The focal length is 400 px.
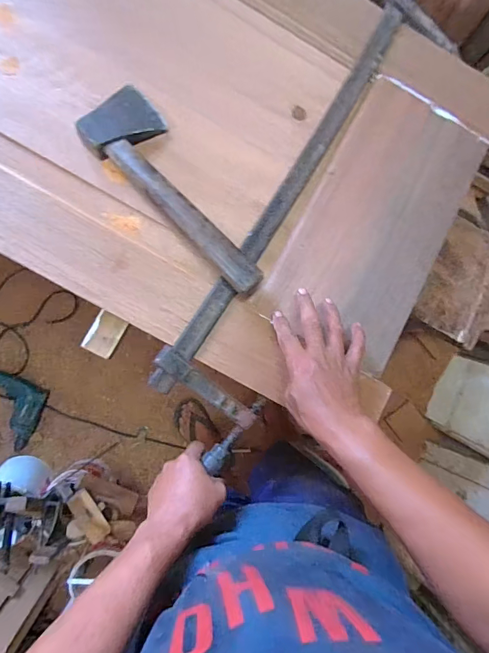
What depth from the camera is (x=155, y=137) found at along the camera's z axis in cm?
54.8

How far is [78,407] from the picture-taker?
1.281 m

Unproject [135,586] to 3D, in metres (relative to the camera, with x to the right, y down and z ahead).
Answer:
(-0.106, 0.254, 0.390)

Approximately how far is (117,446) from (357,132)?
1130mm

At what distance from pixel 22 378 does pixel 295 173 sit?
43.01 inches

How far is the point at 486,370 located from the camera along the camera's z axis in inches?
50.37

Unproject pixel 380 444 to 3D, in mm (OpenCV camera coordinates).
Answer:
(146, 126, 429)

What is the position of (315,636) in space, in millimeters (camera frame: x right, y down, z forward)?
(48, 209, 269)

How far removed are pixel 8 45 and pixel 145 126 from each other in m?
0.217

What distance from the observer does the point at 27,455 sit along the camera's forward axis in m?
1.267

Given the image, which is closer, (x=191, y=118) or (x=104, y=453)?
(x=191, y=118)

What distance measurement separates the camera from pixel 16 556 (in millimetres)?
1275

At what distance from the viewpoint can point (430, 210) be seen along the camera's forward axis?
1.976 feet

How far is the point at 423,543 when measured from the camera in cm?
37.5

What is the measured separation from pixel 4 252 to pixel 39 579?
3.819 ft

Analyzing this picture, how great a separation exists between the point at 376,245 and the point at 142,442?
1.031 meters

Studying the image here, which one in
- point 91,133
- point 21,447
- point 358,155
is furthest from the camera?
point 21,447

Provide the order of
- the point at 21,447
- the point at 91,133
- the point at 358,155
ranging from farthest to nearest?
1. the point at 21,447
2. the point at 358,155
3. the point at 91,133

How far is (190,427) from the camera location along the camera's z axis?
4.334ft

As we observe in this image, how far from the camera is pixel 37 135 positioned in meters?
0.535

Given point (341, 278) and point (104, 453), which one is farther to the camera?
point (104, 453)

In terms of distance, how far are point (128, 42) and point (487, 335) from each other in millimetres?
1258

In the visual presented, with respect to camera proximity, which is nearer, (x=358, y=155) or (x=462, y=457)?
(x=358, y=155)
